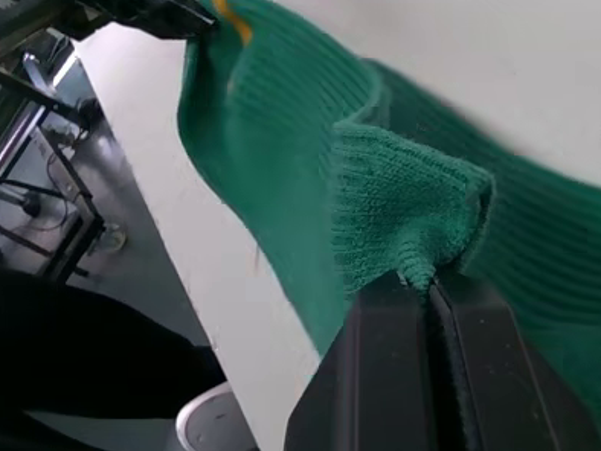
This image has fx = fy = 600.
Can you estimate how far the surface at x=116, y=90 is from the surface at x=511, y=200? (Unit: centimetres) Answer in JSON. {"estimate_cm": 33.7}
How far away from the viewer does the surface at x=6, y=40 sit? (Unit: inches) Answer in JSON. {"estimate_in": 9.4}
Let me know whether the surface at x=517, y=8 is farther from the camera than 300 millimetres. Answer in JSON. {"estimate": false}
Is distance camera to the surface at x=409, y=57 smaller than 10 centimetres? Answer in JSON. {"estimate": false}
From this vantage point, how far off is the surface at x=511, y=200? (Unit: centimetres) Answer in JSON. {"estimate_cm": 17.5}
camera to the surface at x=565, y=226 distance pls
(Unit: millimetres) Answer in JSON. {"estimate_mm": 161}
